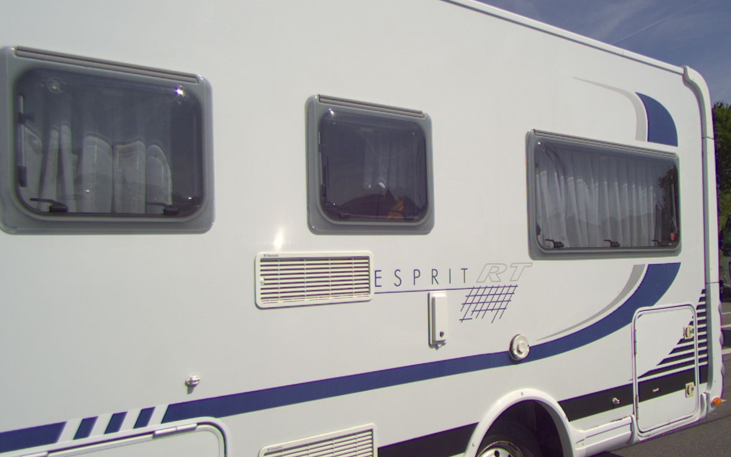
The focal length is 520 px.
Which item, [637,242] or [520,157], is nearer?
[520,157]

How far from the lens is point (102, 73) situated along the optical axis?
150cm

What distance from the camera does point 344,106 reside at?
201 centimetres

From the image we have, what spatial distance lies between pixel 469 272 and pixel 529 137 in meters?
0.75

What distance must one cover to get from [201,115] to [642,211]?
2745 millimetres

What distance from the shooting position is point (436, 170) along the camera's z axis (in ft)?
7.30

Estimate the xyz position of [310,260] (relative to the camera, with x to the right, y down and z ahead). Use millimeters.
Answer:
(-200, 114, 1922)

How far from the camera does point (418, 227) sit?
2158mm

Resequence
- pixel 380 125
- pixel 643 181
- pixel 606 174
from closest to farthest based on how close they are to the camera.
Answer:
pixel 380 125
pixel 606 174
pixel 643 181

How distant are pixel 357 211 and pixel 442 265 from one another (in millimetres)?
1782

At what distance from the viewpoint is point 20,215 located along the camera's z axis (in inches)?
58.3

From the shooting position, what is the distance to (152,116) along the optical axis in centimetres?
175

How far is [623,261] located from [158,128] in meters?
2.49

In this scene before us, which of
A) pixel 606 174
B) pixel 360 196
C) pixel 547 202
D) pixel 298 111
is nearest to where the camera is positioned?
pixel 298 111

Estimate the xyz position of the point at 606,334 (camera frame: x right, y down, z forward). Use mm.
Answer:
(1316, 556, 2773)

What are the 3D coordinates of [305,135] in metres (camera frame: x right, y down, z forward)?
(-0.22, -0.33, 1.92)

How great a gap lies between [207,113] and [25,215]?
2.04ft

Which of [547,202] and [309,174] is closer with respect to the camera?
[309,174]

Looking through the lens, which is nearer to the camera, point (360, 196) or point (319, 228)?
point (319, 228)

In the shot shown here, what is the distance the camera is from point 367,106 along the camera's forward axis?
203 centimetres

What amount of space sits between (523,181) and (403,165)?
0.62m

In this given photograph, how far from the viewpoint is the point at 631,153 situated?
3.03m

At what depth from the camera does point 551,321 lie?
2.54 meters
